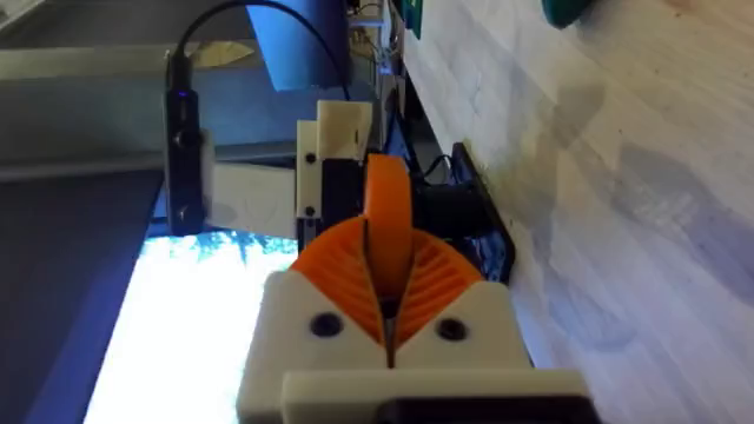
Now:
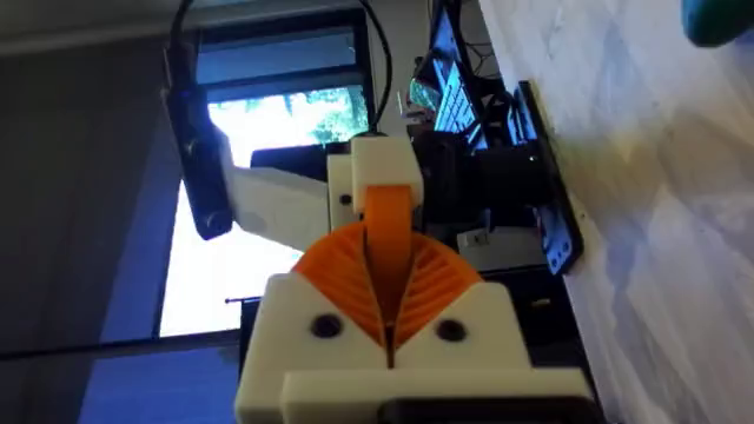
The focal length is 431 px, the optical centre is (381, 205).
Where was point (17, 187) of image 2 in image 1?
out of view
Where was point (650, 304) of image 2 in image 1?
[567, 257]
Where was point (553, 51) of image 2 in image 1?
[477, 107]
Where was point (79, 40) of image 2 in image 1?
[40, 170]
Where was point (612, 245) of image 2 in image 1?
[535, 230]
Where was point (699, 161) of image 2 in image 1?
[576, 117]
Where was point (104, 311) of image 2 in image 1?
out of view
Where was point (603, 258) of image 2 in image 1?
[531, 248]
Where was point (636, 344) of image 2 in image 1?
[564, 306]
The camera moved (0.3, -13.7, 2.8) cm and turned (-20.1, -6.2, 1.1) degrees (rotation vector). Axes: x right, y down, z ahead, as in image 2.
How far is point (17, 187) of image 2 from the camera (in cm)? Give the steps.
In image 1: out of view, so can't triangulate
Depth by eye ≈ 274.3 cm
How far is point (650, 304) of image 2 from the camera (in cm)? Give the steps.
In image 1: (567, 257)
Lens distortion: small
Corrected for the turn = (567, 257) rotated by (20.1, 6.2, -1.1) degrees = (630, 98)
Shift in y = 98 - 304 = -206 px
Pixels from centre = 98 - 205 = -107 px
Depth = (focal length * move down - pixels from centre * move ahead) / shift = (431 * (-13.7) - (-107) * 2.8) / (-206) = (-5904.7 - (-299.6)) / (-206) = -5605.1 / (-206) = 27.2 cm
